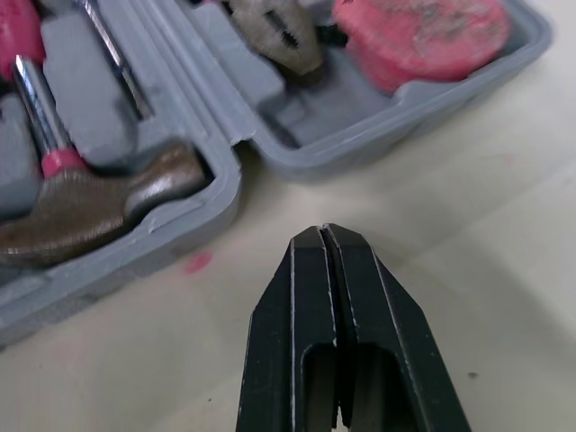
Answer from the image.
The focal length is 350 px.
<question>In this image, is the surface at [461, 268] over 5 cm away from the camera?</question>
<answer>Yes.</answer>
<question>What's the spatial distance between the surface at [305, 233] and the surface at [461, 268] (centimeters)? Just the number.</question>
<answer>5.7</answer>
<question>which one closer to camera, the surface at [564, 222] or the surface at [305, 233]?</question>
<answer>surface at [305, 233]</answer>
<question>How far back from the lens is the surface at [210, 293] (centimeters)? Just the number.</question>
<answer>10.6</answer>
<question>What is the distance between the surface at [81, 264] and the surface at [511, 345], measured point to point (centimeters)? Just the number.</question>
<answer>12.4</answer>
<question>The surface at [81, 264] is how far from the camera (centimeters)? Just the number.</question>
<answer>8.8</answer>
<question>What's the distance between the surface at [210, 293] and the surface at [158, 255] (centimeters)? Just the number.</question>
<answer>2.0</answer>
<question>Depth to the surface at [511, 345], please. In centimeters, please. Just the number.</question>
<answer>10.5</answer>
